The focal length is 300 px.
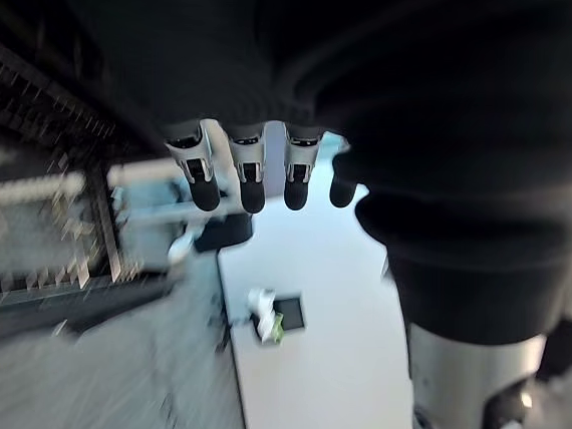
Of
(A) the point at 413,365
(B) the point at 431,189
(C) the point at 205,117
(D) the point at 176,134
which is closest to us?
(B) the point at 431,189

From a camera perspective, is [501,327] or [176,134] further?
[176,134]

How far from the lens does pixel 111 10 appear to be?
0.078m

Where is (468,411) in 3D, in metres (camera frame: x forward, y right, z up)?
(0.081, 0.052, -0.056)

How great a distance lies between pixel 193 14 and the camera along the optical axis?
0.077 metres

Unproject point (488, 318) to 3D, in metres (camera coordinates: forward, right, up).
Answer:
(0.083, 0.057, -0.029)

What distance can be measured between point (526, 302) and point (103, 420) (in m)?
1.442

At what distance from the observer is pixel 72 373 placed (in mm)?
1017

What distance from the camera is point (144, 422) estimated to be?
1323mm

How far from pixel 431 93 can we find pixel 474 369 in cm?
7.1

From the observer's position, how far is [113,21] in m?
0.081

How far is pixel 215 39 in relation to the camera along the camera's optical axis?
8.3 centimetres

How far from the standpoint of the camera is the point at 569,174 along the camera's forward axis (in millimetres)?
54

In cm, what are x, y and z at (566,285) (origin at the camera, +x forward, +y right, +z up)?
(7.3, 7.1, -1.8)

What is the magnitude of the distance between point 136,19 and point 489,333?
12.7 cm

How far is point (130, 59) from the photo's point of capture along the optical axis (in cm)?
9.3

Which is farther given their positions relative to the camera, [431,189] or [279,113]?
[279,113]

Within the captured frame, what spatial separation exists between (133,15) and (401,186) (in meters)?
0.076

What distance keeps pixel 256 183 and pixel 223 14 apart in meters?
0.138

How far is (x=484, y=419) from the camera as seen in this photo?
8.0cm

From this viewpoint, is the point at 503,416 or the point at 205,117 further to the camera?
the point at 205,117

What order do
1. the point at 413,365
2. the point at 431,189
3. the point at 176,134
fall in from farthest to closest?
the point at 176,134 → the point at 413,365 → the point at 431,189

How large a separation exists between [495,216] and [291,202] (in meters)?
0.163
